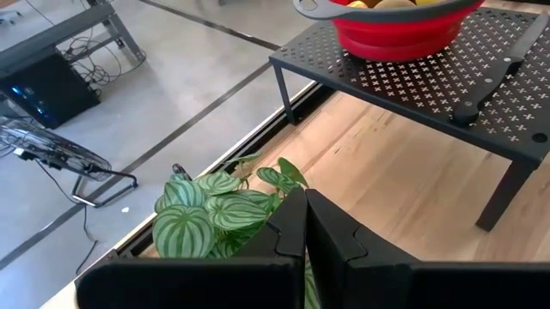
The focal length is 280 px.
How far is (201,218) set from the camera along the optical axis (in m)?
0.242

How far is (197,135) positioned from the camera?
6.140ft

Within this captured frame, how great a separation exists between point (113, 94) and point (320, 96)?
8.385 feet

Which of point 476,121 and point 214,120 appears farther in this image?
point 214,120

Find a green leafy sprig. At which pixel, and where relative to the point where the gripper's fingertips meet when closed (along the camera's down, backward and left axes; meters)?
(219, 210), offset (0.029, -0.138, 0.061)

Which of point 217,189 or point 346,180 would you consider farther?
point 346,180

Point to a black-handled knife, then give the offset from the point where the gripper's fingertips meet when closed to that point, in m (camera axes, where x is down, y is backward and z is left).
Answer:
(498,81), offset (-0.089, -0.146, -0.195)

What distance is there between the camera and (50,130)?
234.0cm

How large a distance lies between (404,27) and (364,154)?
0.646ft

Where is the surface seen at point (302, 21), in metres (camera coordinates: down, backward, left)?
(-1.282, -2.616, -0.246)

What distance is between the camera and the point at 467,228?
0.320 metres

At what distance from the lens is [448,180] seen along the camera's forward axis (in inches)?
14.26

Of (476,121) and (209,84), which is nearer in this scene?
(476,121)

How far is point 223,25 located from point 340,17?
9.849 feet

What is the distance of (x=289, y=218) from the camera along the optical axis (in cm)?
7.8

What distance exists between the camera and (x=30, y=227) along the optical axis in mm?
1681

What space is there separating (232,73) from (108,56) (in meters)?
1.520

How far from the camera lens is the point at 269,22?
2.721m

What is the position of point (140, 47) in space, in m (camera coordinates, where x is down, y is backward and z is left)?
(-1.185, -2.997, 1.480)
